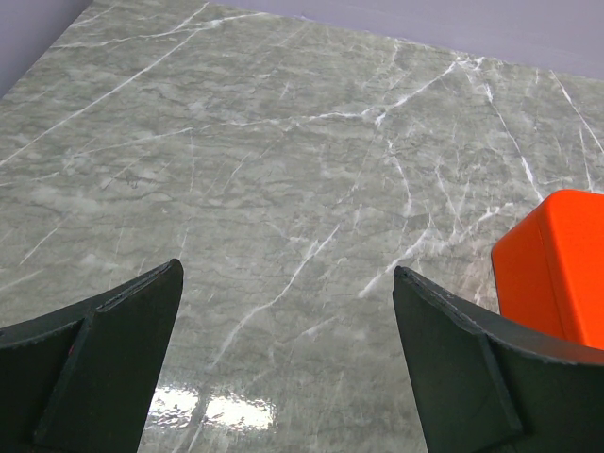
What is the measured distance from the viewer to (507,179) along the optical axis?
0.327 meters

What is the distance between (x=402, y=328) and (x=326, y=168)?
19.3cm

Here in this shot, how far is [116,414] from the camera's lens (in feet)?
0.323

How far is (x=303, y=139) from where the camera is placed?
322 mm

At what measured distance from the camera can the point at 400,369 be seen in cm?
22.3

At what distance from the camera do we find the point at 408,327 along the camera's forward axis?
0.128m

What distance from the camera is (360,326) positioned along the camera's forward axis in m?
0.235

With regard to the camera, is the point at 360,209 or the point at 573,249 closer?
the point at 573,249

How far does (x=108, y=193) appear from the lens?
26.6 centimetres

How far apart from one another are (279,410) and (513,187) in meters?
0.270

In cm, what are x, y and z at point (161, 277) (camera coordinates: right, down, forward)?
(-4.9, 1.7, 12.9)

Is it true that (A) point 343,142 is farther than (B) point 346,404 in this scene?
Yes

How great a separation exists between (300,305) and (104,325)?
0.512 ft

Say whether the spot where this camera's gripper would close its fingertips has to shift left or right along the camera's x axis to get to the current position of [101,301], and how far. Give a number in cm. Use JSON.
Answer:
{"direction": "left", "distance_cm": 4.9}

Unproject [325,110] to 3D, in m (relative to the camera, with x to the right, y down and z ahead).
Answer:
(0.023, -0.111, 0.346)

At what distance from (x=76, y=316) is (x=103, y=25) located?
1.309 ft

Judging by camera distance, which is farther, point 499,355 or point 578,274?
point 578,274

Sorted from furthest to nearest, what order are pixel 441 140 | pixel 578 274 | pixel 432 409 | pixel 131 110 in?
pixel 441 140, pixel 131 110, pixel 578 274, pixel 432 409

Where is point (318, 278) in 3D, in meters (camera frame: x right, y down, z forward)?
(0.012, 0.034, 0.250)

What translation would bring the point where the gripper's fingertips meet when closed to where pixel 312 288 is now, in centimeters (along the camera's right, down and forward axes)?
(1.4, 2.2, 9.6)

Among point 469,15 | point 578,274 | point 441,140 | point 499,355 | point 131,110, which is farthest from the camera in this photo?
point 469,15

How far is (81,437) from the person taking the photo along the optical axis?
0.084 metres

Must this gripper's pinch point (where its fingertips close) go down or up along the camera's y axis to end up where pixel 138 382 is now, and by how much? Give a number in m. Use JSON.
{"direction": "down", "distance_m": 0.029}

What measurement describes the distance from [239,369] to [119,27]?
0.366m

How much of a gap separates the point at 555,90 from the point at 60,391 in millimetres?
521

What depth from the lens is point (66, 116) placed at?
0.302 metres

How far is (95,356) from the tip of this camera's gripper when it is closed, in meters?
0.076
